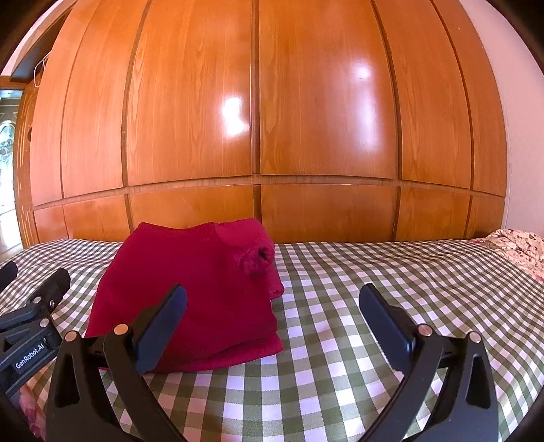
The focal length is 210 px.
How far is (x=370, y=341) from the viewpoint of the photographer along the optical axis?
0.185 m

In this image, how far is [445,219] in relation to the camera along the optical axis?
20.99 inches

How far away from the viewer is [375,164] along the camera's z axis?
48.0 centimetres

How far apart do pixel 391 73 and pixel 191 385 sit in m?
0.746

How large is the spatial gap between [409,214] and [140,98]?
0.829m

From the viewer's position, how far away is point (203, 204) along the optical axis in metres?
0.500

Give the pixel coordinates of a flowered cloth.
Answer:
(516, 248)

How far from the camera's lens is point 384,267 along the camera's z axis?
355 millimetres

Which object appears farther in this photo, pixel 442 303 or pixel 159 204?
pixel 159 204

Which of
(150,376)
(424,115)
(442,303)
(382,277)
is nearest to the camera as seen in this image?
(150,376)

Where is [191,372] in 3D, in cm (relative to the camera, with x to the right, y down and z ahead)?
(-7.5, 13.1, 15.1)

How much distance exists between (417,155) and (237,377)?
645mm

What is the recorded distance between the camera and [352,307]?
9.81 inches

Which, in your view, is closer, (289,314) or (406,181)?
(289,314)

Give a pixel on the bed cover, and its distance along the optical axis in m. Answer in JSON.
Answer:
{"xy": [340, 340], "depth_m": 0.196}

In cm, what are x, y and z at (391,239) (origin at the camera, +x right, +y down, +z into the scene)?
(34.3, 2.9, 54.4)

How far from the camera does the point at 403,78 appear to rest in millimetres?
397

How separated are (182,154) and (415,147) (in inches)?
24.69

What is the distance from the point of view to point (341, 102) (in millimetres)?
429
